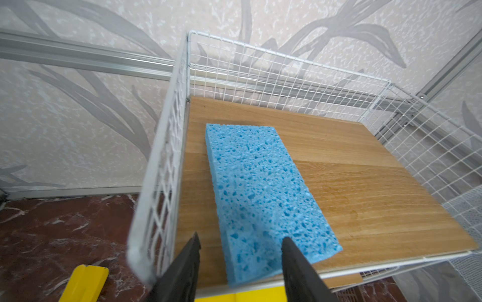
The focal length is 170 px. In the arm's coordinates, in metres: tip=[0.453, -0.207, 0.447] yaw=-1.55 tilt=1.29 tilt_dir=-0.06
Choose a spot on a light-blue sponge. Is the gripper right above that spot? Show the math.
Light-blue sponge: at (260, 188)
Spot straight below the gripper: (237, 249)
Error right in the picture ≈ 0.018 m
Error up in the picture ≈ 0.040 m
Picture right, in the arm's axes = (cos(yaw), sin(yaw)) = (cos(-1.55), sin(-1.55)) = (0.021, -1.000)
Picture up, in the arm's axes = (-sin(yaw), cos(yaw)) = (1.000, 0.021)
Move = error right × picture right + error up × picture up = 0.018 × (0.021, -1.000) + 0.040 × (1.000, 0.021) = (0.040, -0.017) m
Goal = tip + move = (0.453, -0.207) + (0.040, -0.017) = (0.493, -0.224) m
Length of the move = √(0.040² + (-0.017)²) = 0.043 m
Lined up (within 0.02 m)? 0.043 ≥ 0.02, so no
